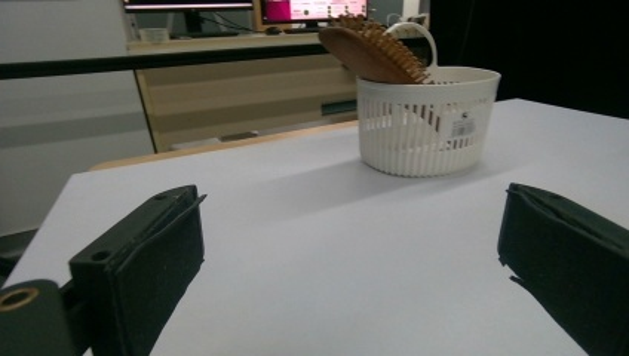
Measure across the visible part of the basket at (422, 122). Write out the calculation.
True size ~ 14.5 cm
Edge pixels: (357, 88), (488, 119)
Apparent size = sqrt((488 - 357)**2 + (119 - 88)**2) = 135 px
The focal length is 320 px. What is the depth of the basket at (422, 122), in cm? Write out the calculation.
Depth = focal length * true size / apparent size = 320 * 14.5 / 135 = 34.4 cm
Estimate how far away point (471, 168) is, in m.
0.37
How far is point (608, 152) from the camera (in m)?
0.40
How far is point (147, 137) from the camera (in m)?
1.34
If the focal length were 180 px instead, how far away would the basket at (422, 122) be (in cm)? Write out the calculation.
Depth = focal length * true size / apparent size = 180 * 14.5 / 135 = 19.3 cm
